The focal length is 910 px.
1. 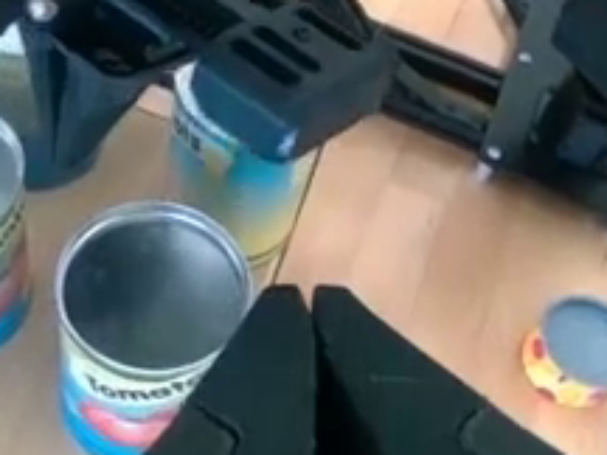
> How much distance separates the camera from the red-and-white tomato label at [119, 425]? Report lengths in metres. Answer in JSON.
{"result_m": 0.327}
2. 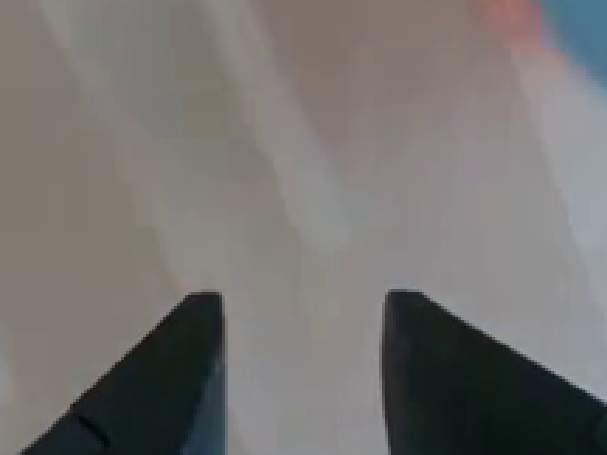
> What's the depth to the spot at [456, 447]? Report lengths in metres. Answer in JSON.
{"result_m": 0.081}
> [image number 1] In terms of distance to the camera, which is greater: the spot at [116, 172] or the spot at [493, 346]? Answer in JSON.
{"result": "spot at [493, 346]"}
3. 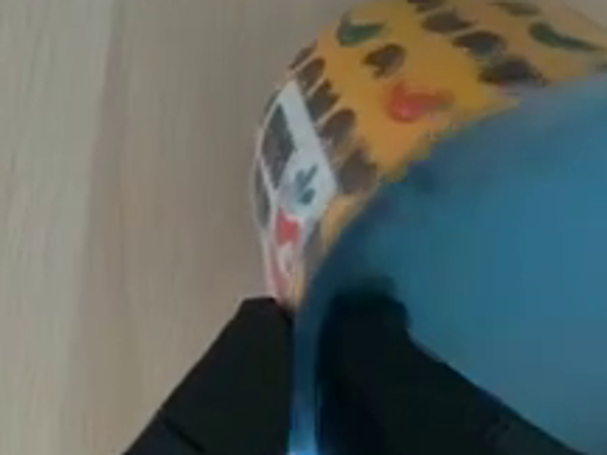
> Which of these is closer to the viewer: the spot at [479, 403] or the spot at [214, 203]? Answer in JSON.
{"result": "spot at [479, 403]"}
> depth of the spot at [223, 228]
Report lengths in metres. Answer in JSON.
{"result_m": 0.160}
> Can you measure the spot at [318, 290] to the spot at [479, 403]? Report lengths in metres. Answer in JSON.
{"result_m": 0.026}
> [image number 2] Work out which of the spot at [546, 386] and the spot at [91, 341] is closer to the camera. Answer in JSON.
{"result": "spot at [546, 386]"}
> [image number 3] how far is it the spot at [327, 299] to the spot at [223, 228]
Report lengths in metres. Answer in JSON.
{"result_m": 0.065}
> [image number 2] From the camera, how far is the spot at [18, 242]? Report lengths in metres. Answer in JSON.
{"result_m": 0.212}
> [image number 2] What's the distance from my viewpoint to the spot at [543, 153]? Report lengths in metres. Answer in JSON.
{"result_m": 0.211}
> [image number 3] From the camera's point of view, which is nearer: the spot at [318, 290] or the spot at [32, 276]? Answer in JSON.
{"result": "spot at [318, 290]"}
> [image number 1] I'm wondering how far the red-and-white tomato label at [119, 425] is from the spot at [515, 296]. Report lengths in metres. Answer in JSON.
{"result_m": 0.378}
